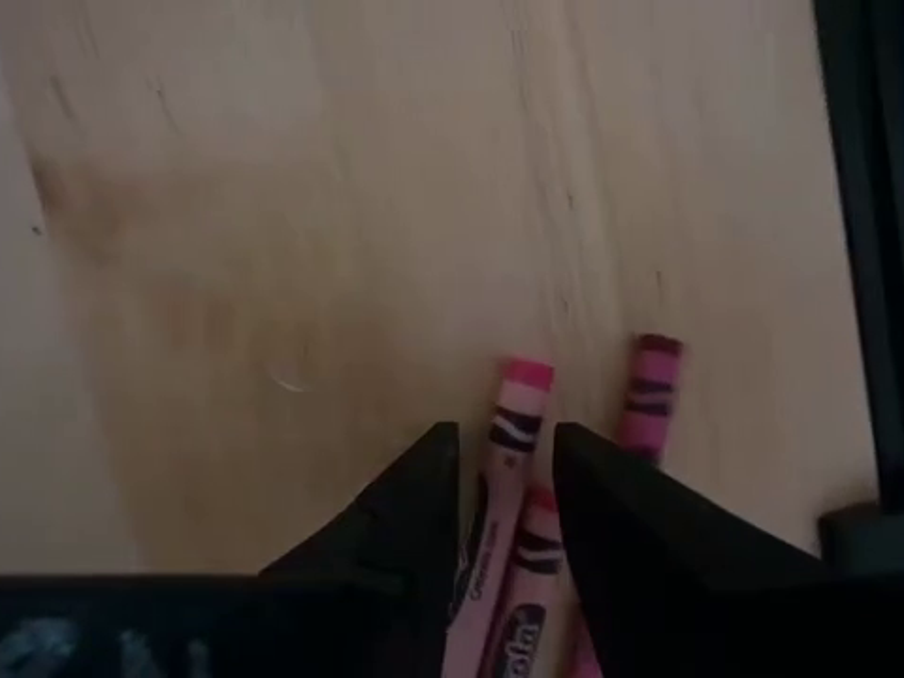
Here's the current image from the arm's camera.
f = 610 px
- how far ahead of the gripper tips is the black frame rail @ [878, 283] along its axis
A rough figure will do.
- 0.03 metres or so.
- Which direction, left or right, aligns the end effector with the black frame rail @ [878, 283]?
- Right!
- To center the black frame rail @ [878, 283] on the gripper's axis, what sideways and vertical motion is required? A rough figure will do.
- Move the gripper 0.08 metres right and 0.02 metres up.
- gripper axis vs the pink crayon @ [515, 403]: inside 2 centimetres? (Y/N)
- Y.
